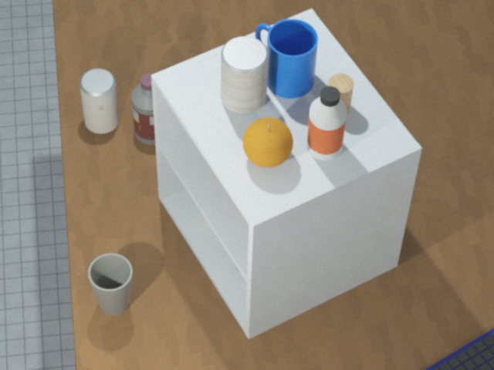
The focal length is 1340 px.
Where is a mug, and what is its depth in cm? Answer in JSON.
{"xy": [290, 68], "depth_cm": 210.5}
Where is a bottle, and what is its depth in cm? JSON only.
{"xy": [326, 125], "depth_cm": 202.3}
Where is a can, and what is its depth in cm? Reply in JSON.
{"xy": [99, 101], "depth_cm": 247.8}
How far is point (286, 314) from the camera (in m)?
2.318
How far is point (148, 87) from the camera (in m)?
2.439
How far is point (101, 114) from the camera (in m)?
2.510
